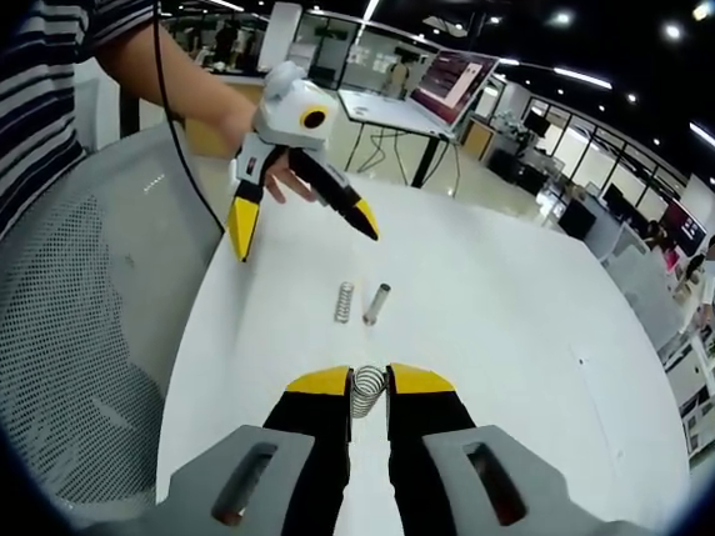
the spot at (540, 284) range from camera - 47.6 cm
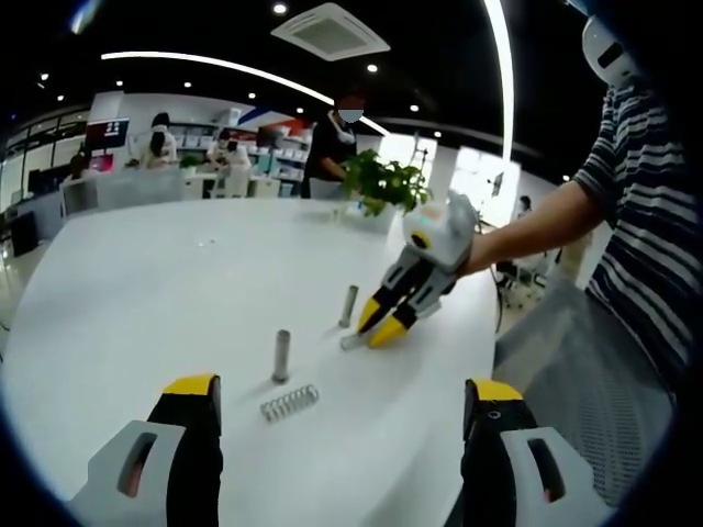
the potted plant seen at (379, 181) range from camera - 84.4 cm
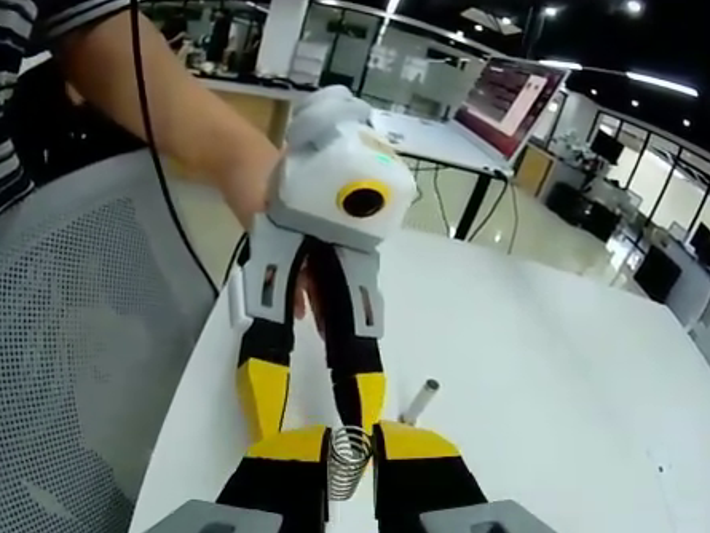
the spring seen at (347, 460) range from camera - 10.8 cm
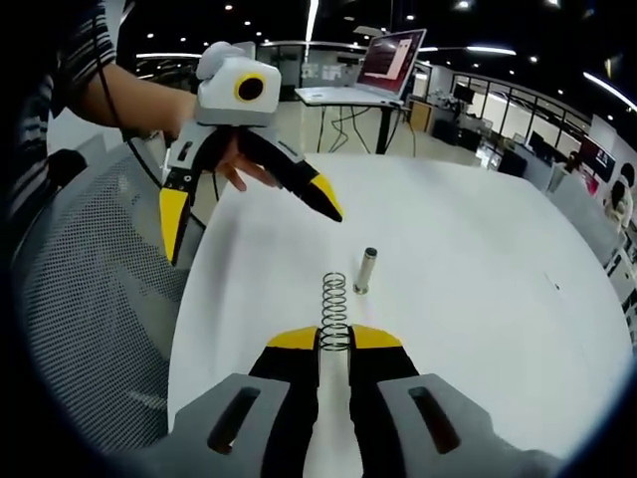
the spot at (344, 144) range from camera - 278.5 cm
